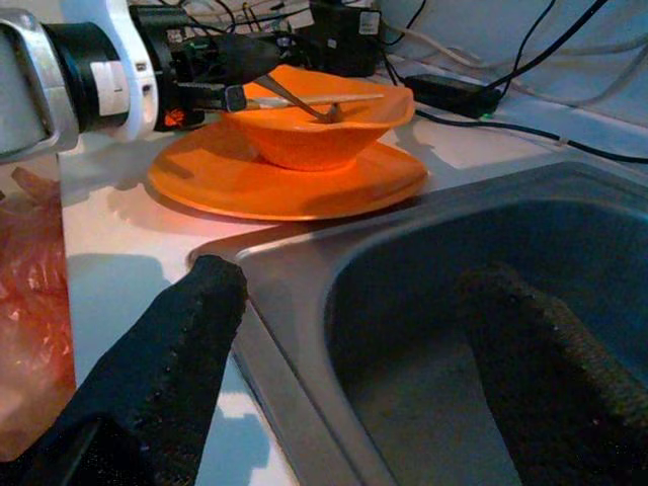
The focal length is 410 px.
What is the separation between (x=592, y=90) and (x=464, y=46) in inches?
7.96

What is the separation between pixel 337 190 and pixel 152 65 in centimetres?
17.4

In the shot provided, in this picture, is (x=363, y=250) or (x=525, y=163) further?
(x=525, y=163)

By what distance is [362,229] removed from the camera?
0.303m

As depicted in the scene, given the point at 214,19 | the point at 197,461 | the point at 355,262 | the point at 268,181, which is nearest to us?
the point at 197,461

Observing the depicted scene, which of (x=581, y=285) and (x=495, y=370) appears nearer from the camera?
(x=495, y=370)

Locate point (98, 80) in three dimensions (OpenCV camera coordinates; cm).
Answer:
(-10.6, -7.5, 19.2)

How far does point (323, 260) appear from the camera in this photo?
0.887 feet

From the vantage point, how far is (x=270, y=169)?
0.363 m

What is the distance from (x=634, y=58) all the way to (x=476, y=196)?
0.817 feet

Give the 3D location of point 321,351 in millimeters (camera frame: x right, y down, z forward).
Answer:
(0, 58, 209)

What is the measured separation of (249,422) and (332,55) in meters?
0.663

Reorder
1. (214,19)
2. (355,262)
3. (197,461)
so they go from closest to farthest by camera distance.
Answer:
1. (197,461)
2. (355,262)
3. (214,19)

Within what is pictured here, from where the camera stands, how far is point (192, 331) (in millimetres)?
72

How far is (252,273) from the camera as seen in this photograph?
0.251 meters

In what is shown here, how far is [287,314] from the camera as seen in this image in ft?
0.746

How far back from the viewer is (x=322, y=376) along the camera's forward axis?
0.639 feet

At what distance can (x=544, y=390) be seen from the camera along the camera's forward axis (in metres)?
0.071

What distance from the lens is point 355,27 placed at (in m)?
0.692

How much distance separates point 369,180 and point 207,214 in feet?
0.461

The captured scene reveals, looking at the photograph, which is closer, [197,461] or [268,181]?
[197,461]

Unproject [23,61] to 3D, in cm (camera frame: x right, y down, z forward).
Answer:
(-12.5, -7.4, 17.0)

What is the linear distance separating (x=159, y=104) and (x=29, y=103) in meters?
0.058
